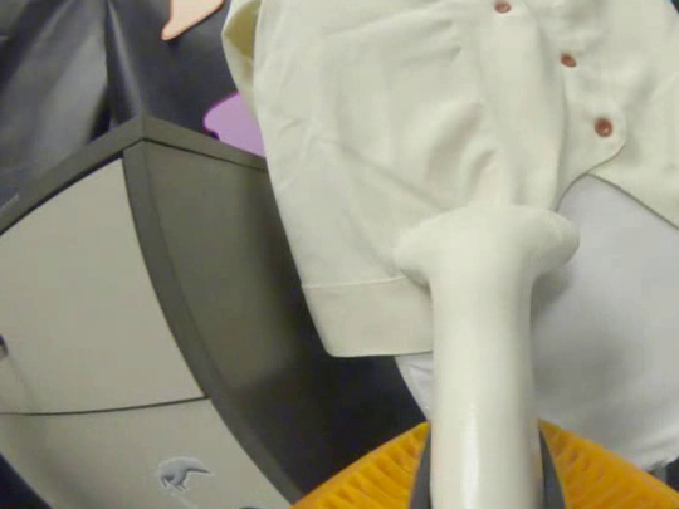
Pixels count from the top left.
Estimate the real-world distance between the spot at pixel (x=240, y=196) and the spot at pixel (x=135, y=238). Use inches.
4.7 in
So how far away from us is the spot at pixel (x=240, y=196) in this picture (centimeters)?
28.8 cm
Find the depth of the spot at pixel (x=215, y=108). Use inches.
29.6 in
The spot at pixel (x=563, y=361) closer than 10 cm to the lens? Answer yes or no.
no
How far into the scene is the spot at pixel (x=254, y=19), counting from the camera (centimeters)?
33.3 cm
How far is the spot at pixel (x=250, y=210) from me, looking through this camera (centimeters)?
29.9 cm
